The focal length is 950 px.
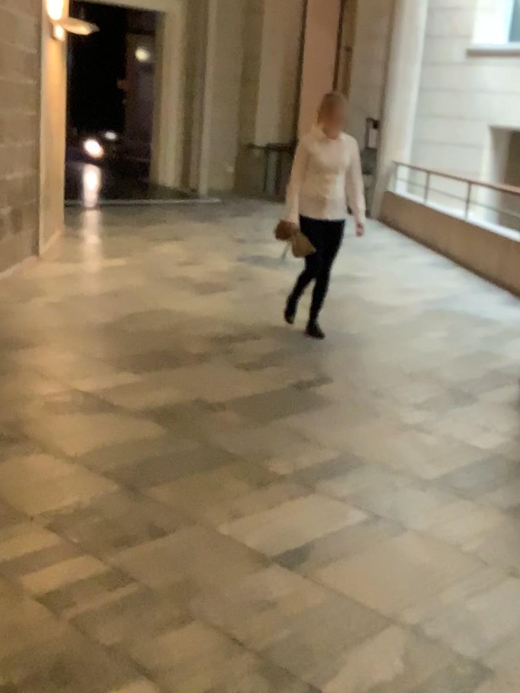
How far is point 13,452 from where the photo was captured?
4.08 m

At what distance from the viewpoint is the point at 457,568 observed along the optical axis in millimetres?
3310

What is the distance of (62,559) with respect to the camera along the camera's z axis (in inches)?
124

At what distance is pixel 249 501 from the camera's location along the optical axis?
3.75 metres

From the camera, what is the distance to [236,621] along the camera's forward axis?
2.86 metres

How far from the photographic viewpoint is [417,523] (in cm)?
366

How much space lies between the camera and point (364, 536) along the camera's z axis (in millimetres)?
3506

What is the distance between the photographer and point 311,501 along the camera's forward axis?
3.79 m
